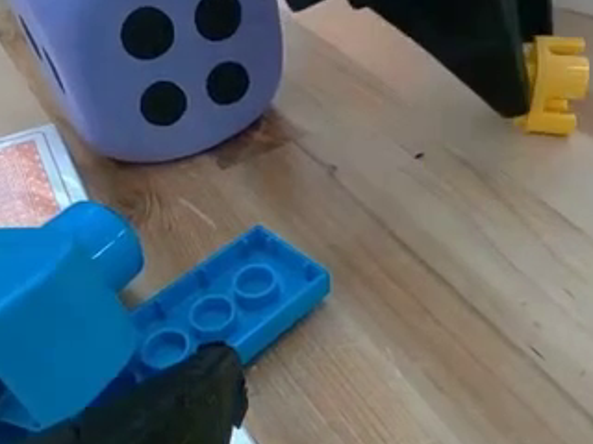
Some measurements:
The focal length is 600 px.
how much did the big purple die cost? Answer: Can't tell the price from a photo.
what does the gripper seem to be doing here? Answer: Handling toy pieces on a table
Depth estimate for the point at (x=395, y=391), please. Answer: About 16.5cm.
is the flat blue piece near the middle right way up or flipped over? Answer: Flipped over, underside showing
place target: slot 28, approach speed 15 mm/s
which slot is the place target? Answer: Slot 28
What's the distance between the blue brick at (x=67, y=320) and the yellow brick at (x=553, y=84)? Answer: About 18.3cm.
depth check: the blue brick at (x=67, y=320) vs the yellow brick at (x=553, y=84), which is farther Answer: The yellow brick.
